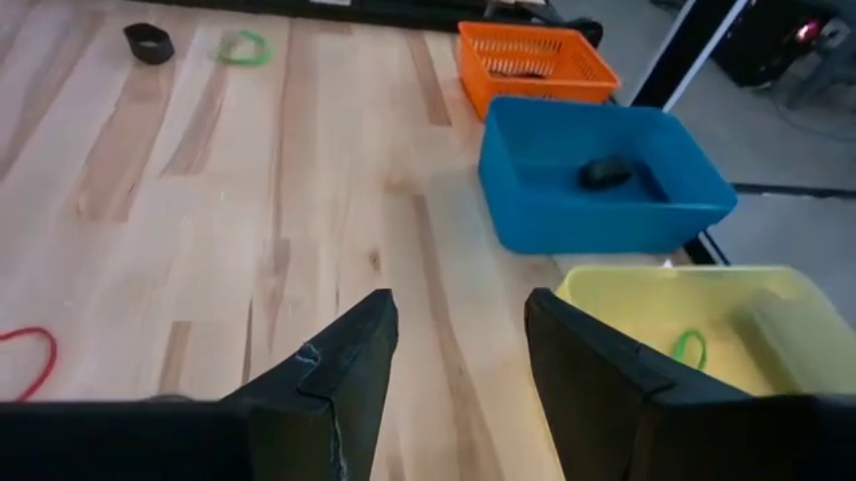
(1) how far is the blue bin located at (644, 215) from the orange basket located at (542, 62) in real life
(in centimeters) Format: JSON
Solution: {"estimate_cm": 27.9}
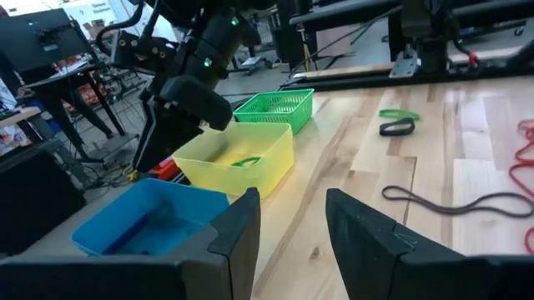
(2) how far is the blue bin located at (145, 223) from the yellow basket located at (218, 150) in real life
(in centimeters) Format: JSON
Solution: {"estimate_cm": 19.4}
